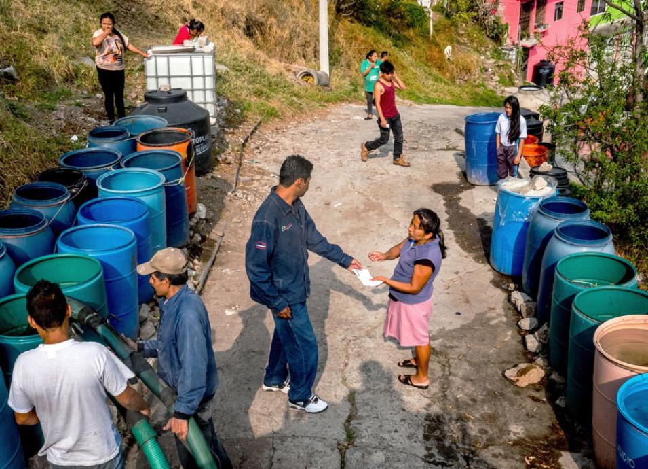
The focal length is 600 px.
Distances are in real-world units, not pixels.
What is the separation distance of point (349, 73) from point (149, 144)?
539 inches

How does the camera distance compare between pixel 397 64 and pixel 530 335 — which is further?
pixel 397 64

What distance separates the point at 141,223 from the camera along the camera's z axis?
17.4 feet

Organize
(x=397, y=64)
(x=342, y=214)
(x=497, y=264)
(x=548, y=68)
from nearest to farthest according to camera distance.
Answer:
(x=497, y=264)
(x=342, y=214)
(x=397, y=64)
(x=548, y=68)

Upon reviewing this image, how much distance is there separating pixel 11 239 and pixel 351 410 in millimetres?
2957

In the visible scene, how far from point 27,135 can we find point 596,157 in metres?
6.87

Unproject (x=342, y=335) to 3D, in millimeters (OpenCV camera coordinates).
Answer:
(182, 967, 5766)

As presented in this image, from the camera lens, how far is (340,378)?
511 centimetres

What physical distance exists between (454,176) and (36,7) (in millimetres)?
9082

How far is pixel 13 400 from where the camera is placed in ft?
9.68

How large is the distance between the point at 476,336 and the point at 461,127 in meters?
8.06

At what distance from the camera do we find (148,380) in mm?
3439

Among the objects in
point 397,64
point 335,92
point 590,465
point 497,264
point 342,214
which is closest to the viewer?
point 590,465

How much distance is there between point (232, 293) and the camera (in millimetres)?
6520

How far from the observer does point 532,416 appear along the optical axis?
4680 mm

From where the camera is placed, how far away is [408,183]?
9.50 metres

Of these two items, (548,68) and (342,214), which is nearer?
(342,214)

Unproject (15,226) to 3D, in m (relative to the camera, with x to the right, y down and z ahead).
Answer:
(-2.61, -0.07, 5.09)

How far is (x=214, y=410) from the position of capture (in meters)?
4.68

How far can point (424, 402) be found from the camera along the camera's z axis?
482 cm

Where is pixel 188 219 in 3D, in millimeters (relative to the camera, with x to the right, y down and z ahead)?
(-1647, -178, 7332)

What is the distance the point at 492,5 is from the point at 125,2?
21932mm

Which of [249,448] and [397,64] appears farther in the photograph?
[397,64]
